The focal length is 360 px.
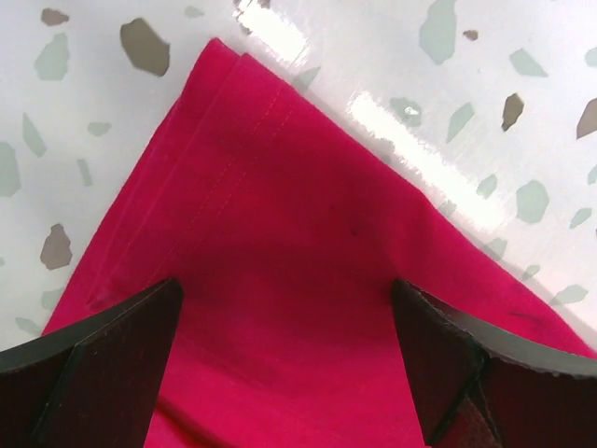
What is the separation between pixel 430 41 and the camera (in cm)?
12.3

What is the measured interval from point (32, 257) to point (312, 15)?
14.3 cm

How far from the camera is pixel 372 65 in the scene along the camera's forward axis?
4.93 inches

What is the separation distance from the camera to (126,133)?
0.431 feet

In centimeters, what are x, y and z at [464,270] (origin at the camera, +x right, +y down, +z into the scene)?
(6.4, 1.7, 14.4)

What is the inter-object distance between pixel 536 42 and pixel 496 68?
0.049 feet

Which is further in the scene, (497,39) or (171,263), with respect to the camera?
(171,263)

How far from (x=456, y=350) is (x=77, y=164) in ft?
0.463

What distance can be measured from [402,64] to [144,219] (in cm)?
11.1

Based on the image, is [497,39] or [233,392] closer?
[497,39]

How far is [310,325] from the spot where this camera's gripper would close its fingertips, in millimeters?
21

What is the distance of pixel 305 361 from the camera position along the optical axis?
159 mm

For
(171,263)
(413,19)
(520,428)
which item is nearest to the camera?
(520,428)

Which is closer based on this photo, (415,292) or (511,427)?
(511,427)

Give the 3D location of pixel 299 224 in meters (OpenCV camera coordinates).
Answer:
(-0.002, -0.001, 0.138)

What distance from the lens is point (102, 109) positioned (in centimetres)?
12.9

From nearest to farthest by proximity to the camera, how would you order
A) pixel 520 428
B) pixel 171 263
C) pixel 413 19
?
pixel 520 428
pixel 413 19
pixel 171 263

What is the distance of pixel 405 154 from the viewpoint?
135 mm

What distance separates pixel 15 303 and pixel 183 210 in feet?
0.290

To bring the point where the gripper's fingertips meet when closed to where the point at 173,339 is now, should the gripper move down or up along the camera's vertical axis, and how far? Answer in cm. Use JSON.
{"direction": "down", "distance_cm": 1.9}

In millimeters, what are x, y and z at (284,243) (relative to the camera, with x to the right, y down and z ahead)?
(-8, 6, 140)

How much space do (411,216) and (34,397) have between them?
0.396ft

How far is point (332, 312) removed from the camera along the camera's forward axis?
151mm

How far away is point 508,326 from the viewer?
151 millimetres

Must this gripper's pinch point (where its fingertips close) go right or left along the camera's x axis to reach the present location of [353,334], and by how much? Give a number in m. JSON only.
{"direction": "right", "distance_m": 0.029}

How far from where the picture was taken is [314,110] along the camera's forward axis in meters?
0.127

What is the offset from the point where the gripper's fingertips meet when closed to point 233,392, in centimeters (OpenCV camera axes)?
(-2.4, 5.0, 1.5)
